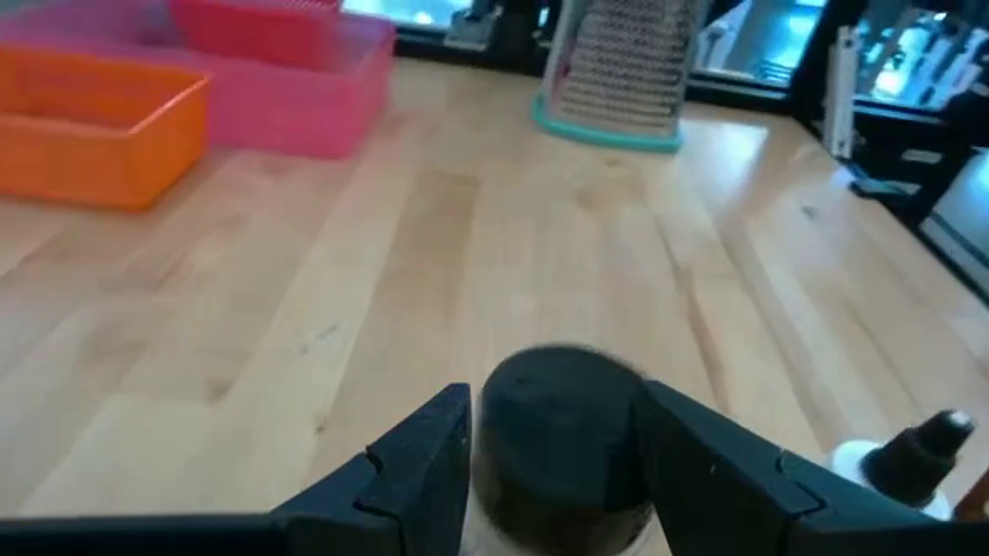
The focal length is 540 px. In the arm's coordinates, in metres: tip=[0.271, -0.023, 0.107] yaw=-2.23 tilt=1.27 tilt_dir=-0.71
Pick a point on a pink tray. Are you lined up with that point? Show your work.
Pink tray: pixel (284, 109)
Going straight down, the gripper lands at: (549, 406)
Gap right in the image ~ -0.161 m
Gap up in the image ~ 0.324 m
Image right, in the arm's axes = (cos(yaw), sin(yaw)) = (cos(-2.23), sin(-2.23)) = (-0.612, -0.790)
Image up, in the arm's axes = (-sin(yaw), cos(yaw)) = (0.790, -0.612)
Move = gap right * image right + gap up * image up = -0.161 * (-0.612, -0.790) + 0.324 * (0.790, -0.612) = (0.354, -0.071) m
Goal = tip + move = (0.271, -0.023) + (0.354, -0.071) = (0.625, -0.094) m
Distance to move = sqrt(0.354**2 + (-0.071)**2) = 0.361 m
Lined up (within 0.02 m)? 0.361 >= 0.02, so no
